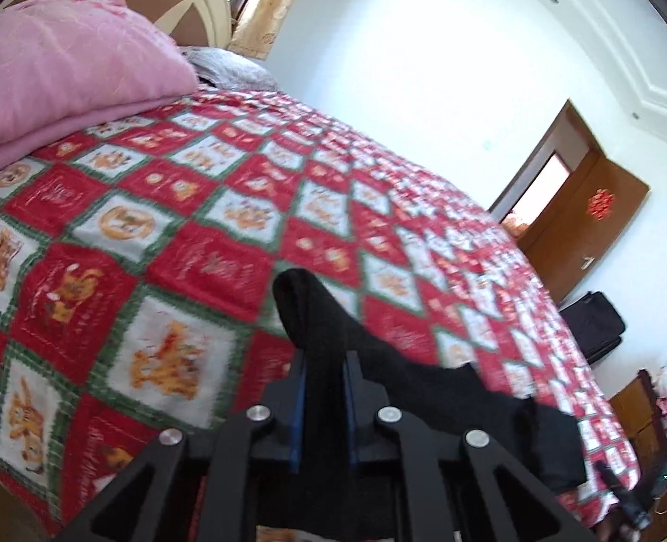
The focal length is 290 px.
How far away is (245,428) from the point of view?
65 mm

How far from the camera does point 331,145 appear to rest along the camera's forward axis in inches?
29.87

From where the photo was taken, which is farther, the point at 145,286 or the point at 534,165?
the point at 534,165

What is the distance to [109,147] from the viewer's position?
0.264 meters

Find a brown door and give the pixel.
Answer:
(582, 228)

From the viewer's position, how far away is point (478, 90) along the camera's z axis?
6.037 feet

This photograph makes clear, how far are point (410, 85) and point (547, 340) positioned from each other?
2.112 m

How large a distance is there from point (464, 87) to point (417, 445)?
8.556 feet

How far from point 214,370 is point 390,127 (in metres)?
2.383

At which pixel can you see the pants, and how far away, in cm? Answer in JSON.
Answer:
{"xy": [427, 398], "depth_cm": 20.4}

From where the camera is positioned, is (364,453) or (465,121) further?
(465,121)

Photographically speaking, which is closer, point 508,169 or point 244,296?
point 244,296

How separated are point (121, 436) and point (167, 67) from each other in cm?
57.1

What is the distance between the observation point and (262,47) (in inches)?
50.53

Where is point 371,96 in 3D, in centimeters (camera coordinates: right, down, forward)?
(31.4, -139.1, 197.9)

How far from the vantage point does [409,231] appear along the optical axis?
1.790 ft

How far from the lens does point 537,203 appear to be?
3809mm

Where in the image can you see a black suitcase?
(591,327)

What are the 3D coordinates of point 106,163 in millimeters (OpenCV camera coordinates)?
(-261, -130, 239)

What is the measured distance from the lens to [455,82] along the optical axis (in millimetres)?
1828
